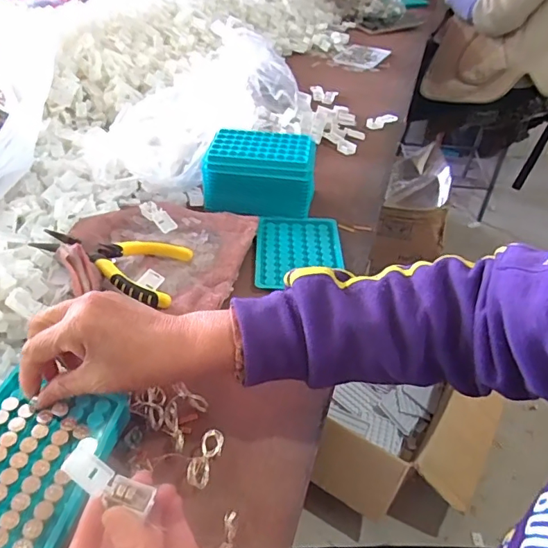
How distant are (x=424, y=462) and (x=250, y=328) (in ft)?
2.627

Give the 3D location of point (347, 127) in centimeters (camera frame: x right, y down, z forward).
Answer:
(11.9, -24.2, 82.9)

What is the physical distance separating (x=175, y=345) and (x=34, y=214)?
32.2cm

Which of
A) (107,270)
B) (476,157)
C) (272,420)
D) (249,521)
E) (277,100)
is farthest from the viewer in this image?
(476,157)

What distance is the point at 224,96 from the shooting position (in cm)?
74.9

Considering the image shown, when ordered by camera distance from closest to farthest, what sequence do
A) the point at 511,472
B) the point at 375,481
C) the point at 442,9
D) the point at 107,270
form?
the point at 107,270 < the point at 375,481 < the point at 511,472 < the point at 442,9

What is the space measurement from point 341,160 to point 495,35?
3.714 ft

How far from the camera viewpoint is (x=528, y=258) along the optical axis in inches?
12.78

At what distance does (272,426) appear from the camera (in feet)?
1.286

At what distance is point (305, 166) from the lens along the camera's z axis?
0.573 metres

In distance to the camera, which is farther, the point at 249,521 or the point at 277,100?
the point at 277,100

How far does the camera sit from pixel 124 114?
2.455 ft

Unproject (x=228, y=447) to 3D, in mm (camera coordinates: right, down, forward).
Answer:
(-36, 133, 371)

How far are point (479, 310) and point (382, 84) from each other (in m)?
0.840

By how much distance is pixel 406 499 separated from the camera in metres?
1.075

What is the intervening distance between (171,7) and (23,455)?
37.93 inches

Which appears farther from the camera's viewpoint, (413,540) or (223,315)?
(413,540)

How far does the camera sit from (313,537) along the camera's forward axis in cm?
103.3

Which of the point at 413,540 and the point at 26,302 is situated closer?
the point at 26,302

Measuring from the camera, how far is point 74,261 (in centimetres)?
41.6

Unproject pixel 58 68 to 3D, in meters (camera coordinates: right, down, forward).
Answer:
(-0.338, -0.321, 0.747)

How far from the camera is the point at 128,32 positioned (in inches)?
36.76

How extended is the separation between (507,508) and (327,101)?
0.965 m
